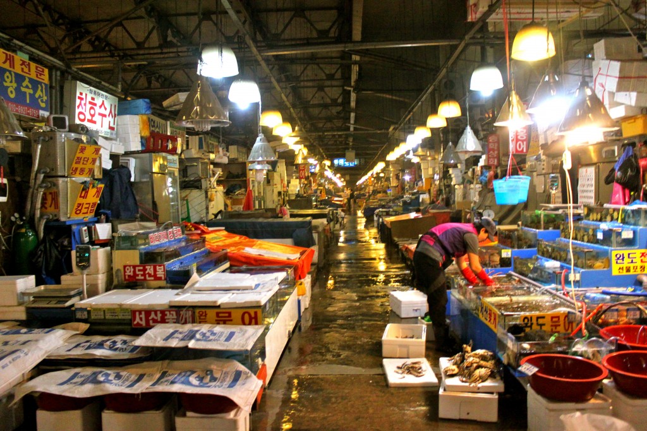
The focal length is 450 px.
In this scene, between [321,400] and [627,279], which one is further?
[627,279]

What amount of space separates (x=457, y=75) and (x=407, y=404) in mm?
12284

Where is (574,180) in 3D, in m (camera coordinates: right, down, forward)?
(4.92, -0.69, 8.88)

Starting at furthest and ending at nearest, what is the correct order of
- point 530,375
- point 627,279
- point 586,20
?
point 586,20, point 627,279, point 530,375

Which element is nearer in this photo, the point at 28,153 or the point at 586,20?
the point at 28,153

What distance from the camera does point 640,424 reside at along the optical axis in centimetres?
292

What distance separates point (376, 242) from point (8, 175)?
12.5m

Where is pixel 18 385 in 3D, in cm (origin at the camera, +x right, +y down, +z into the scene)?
(-246, 137, 365)

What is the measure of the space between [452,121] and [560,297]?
10293 millimetres

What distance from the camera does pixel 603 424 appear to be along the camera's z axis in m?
2.94

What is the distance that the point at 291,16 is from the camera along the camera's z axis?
1019 centimetres

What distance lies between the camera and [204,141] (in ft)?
46.8

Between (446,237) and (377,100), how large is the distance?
52.6 ft

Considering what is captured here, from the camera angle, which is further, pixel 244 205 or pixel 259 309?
pixel 244 205

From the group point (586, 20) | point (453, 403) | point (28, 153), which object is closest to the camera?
point (453, 403)

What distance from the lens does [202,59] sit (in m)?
6.15

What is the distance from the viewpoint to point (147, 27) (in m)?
10.5

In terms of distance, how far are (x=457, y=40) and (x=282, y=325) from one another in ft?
20.6

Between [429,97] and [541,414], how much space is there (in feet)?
48.0

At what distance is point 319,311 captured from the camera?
7512 mm

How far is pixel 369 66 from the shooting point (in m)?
15.5

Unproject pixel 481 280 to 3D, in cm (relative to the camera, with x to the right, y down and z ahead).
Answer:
(190, 79, 544)

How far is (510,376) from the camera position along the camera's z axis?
13.5 feet
